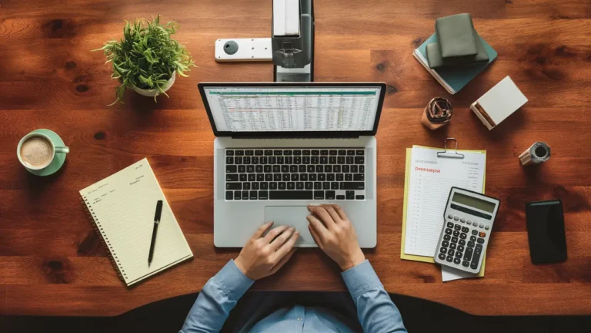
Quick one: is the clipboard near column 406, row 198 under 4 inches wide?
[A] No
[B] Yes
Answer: [A] No
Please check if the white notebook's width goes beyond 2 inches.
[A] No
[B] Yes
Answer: [B] Yes
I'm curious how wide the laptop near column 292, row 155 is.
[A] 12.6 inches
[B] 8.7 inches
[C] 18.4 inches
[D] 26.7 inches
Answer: [A] 12.6 inches
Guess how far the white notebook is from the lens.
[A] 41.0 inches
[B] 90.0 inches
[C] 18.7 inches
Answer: [A] 41.0 inches
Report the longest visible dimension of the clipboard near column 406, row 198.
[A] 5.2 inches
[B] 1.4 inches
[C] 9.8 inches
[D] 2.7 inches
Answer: [C] 9.8 inches
